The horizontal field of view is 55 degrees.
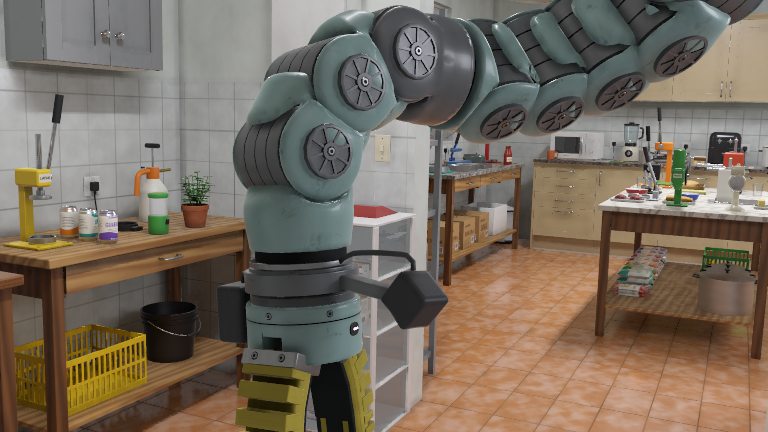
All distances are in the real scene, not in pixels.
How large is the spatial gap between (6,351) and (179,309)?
1.164 metres

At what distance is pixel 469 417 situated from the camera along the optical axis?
3.193m

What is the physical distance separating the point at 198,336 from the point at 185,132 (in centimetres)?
100.3

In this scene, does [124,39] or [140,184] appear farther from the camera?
[140,184]

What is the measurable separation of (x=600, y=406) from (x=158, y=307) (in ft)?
6.781

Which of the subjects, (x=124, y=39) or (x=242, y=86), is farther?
(x=242, y=86)

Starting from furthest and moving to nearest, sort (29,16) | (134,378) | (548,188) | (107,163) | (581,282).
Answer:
(548,188) → (581,282) → (107,163) → (134,378) → (29,16)

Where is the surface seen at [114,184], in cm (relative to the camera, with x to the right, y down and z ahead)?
(-120.3, -14.1, 328.2)

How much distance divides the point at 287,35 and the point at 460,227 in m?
3.293

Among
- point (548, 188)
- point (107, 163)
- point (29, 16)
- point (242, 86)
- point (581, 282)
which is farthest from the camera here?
point (548, 188)

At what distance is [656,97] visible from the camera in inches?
274.28

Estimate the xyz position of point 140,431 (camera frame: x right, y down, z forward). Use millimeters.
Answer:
(-985, 872, 2975)

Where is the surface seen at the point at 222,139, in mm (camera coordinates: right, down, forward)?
(-775, -367, 3528)

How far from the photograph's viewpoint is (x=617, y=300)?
4522mm

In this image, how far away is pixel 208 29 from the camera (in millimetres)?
3500

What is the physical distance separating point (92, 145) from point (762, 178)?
18.422 feet

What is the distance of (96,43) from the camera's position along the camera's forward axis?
9.387 ft

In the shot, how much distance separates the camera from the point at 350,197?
0.439 m

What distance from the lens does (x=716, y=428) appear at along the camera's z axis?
10.295 ft

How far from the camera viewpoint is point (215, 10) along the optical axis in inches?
136.64

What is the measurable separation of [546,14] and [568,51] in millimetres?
41

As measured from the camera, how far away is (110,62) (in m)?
2.933

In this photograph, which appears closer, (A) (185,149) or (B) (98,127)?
(B) (98,127)
